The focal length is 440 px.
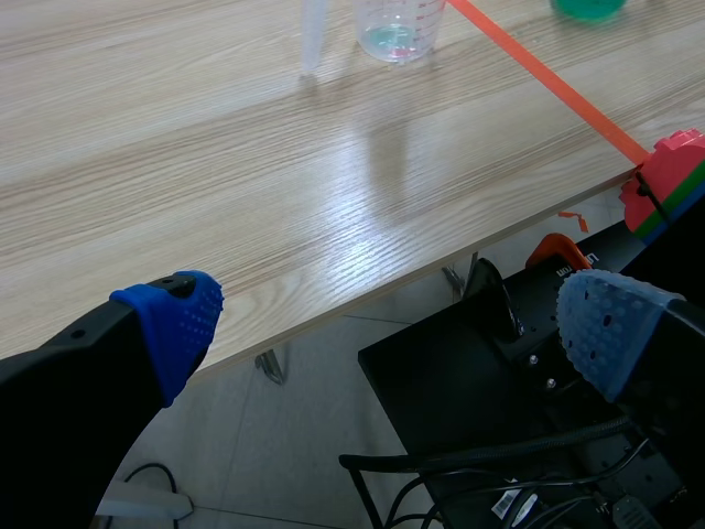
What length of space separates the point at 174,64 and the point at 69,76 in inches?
3.62

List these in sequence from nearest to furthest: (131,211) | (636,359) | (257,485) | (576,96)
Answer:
1. (636,359)
2. (131,211)
3. (576,96)
4. (257,485)

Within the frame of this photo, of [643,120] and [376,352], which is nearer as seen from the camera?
[643,120]

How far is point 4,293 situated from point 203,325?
258 mm

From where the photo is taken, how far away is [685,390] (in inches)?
3.01

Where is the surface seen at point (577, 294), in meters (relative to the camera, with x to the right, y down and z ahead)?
(0.050, 0.005, 0.098)

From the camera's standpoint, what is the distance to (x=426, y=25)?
374mm

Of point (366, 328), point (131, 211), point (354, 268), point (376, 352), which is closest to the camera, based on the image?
point (354, 268)

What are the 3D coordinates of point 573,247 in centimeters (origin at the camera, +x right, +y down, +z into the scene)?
(26.9, -3.2, 53.4)

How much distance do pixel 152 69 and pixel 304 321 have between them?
290 mm

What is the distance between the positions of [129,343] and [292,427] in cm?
90.3

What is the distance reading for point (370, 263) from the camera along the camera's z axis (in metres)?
0.291

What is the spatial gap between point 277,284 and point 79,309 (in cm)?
12.5

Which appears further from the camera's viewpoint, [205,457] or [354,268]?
[205,457]

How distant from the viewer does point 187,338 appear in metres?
0.097

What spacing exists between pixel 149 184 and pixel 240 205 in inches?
2.91

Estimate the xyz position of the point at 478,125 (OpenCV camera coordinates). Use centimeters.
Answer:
(10.2, -12.3, 35.9)

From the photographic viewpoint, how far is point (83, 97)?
1.216 feet

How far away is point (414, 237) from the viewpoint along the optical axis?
30.2 cm

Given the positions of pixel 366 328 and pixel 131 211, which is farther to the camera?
pixel 366 328

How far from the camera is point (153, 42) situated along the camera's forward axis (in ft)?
1.349

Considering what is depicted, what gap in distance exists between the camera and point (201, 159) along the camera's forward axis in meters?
0.336

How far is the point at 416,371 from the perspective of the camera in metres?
0.496
